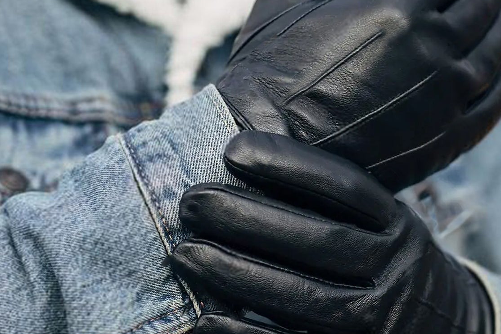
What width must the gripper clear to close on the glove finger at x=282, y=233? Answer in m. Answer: Approximately 0.022 m.
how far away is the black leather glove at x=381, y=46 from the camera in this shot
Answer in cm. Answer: Approximately 54.7 cm.
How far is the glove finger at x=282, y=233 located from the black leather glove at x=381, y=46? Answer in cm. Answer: Approximately 9.4 cm.
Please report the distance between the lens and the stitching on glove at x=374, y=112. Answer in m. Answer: Approximately 0.545 m.
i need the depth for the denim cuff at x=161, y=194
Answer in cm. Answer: Approximately 52.5 cm.
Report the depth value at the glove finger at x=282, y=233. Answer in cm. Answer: Approximately 51.1 cm.
